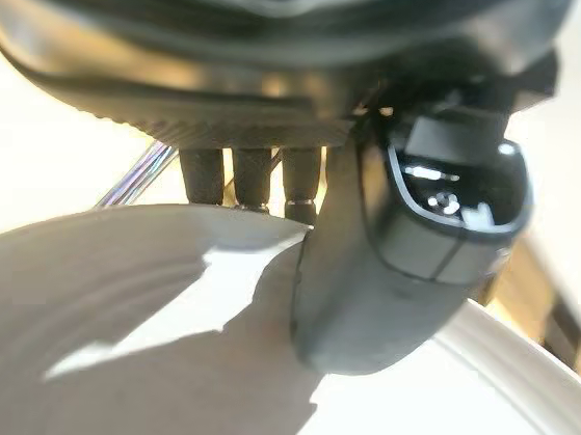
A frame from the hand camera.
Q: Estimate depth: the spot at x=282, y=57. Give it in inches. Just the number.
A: 1.9
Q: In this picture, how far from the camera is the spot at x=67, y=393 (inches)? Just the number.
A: 3.3
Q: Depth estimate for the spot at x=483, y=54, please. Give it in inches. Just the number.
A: 1.9
